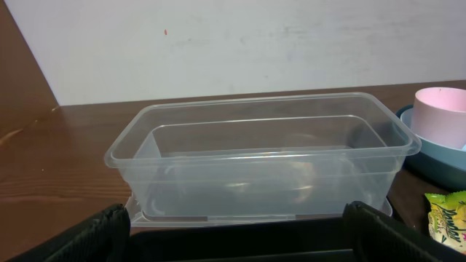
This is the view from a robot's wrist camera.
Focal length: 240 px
(1) Which way must you shift to be aligned with the light blue bowl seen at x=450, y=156: left or right?
Solution: For the light blue bowl, it's right.
(2) Which way must you shift to be aligned with the yellow-green snack wrapper: left or right?
Solution: For the yellow-green snack wrapper, it's right.
(3) what's the forward distance to the yellow-green snack wrapper from the fingertips along the approach axis
Solution: I'd say 11.9 cm.
